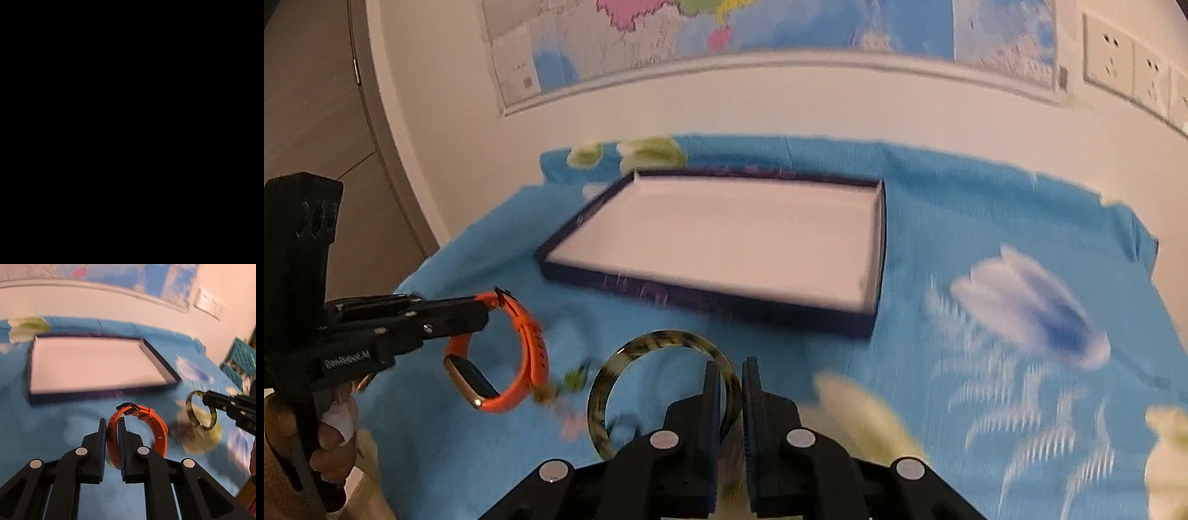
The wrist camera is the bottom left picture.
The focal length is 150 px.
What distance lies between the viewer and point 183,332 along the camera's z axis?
1.896ft

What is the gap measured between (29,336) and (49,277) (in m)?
0.170

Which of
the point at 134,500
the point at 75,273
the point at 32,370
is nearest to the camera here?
the point at 134,500

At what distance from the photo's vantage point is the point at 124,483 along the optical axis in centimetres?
15.5

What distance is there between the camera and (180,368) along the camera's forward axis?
416 millimetres

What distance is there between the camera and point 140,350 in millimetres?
411

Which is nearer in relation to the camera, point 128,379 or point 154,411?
point 154,411

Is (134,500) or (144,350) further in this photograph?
(144,350)

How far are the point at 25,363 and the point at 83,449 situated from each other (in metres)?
0.252

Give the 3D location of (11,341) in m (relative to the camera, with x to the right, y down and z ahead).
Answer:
(-0.312, -0.136, 0.293)

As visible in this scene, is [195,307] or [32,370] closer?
[32,370]

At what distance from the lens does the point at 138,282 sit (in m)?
0.358

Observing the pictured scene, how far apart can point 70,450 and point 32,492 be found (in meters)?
0.132

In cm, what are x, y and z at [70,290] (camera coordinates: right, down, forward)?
(-14.6, -26.9, 30.3)

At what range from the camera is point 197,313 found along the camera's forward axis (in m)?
0.528

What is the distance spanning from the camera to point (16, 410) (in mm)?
169

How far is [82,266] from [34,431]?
38.8cm

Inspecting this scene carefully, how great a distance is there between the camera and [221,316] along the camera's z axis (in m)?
0.594

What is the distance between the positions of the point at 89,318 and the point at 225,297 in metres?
0.673

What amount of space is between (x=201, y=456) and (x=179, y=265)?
0.551m

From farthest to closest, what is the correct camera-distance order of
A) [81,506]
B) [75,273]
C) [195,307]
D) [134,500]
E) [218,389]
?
[195,307], [218,389], [75,273], [134,500], [81,506]

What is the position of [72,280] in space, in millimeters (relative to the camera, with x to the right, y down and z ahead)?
(-137, -288, 286)

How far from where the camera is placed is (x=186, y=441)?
231 millimetres
